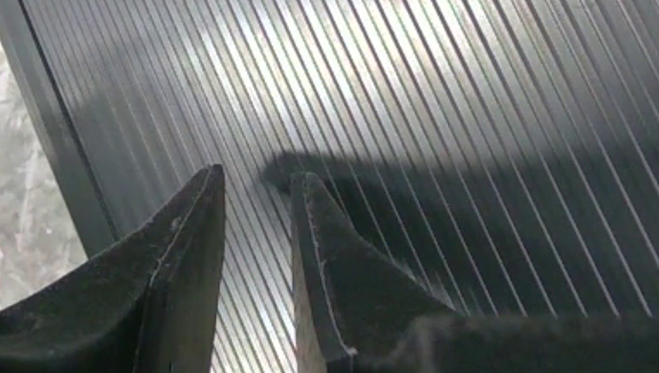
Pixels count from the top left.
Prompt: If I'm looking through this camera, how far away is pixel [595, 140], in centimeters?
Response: 12.8

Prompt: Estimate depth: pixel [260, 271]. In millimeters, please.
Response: 164

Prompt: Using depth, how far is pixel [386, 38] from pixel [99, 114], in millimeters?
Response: 75

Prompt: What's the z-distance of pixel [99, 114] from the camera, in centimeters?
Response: 17.5

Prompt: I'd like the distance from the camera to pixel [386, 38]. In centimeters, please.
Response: 14.0

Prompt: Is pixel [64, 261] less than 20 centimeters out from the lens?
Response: no

